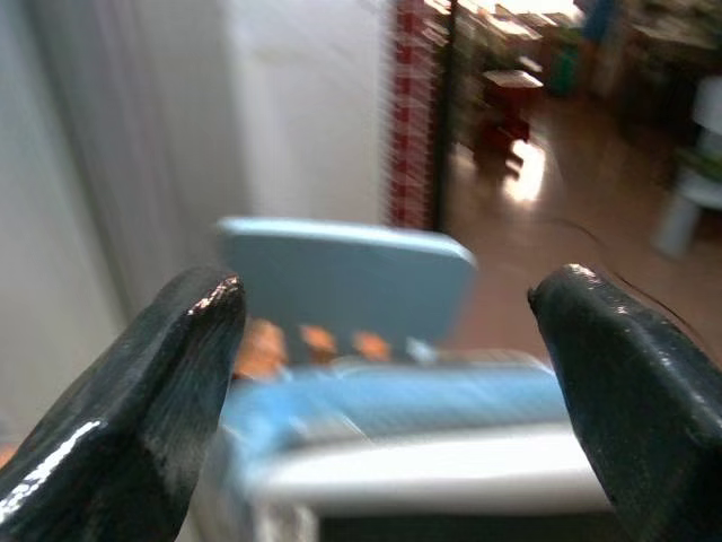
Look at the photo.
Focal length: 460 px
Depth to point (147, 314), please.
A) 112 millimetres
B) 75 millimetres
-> B)
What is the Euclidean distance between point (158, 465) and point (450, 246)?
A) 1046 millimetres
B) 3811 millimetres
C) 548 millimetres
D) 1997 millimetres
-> C)
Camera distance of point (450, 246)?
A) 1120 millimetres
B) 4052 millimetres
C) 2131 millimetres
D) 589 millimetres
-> D)
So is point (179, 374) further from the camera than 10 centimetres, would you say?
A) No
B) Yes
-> A)
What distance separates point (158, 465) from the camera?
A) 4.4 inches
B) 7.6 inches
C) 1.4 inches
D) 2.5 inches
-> D)
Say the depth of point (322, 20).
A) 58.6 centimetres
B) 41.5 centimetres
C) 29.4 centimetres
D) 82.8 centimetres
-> D)
